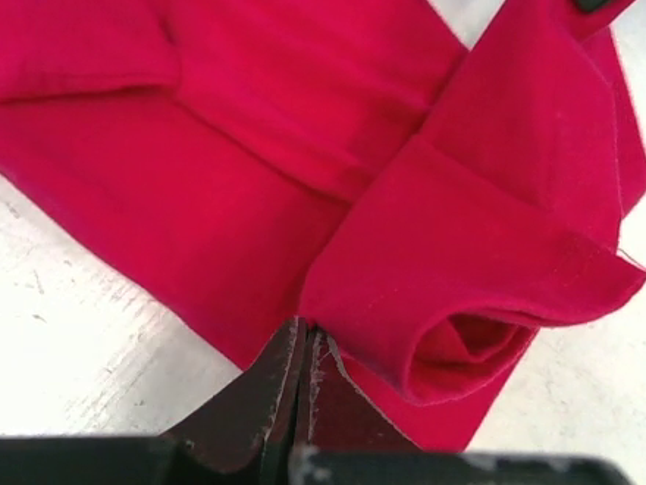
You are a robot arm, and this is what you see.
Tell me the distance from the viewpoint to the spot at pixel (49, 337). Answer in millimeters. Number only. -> 216
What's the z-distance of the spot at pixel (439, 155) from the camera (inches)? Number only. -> 8.5
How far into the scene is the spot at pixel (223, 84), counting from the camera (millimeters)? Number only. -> 244
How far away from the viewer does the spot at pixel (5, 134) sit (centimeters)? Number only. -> 22.0
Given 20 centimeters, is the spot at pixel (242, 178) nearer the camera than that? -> Nope
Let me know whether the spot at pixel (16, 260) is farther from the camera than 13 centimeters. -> Yep
